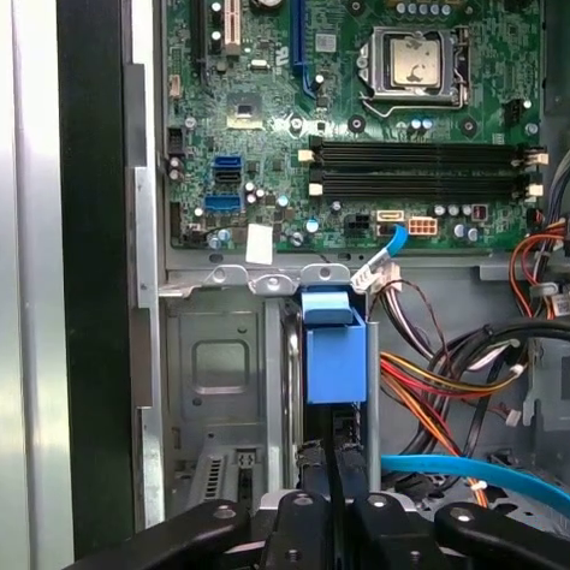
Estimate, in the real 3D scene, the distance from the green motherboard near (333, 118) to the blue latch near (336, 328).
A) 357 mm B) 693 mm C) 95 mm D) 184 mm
D)
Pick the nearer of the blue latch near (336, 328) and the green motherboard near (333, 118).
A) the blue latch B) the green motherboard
A)
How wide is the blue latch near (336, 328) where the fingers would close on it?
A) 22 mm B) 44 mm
A)
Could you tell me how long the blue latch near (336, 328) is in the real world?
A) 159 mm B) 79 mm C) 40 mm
C)
